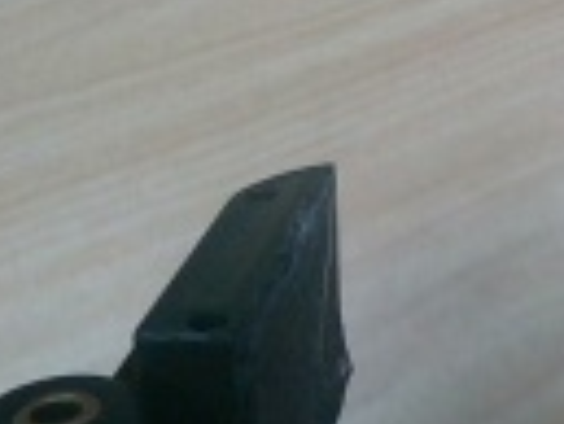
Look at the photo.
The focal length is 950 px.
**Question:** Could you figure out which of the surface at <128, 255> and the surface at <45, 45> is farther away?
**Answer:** the surface at <45, 45>

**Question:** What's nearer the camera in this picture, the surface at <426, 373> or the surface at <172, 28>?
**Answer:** the surface at <426, 373>

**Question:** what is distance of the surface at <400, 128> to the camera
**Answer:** 18.1 cm

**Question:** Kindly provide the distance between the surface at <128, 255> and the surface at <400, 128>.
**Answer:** 5.5 cm

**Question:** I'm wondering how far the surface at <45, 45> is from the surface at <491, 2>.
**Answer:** 9.2 cm

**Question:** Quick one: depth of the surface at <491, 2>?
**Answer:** 19.1 cm

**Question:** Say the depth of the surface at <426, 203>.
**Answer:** 17.2 cm

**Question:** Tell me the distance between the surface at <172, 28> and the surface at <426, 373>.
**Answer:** 9.2 cm

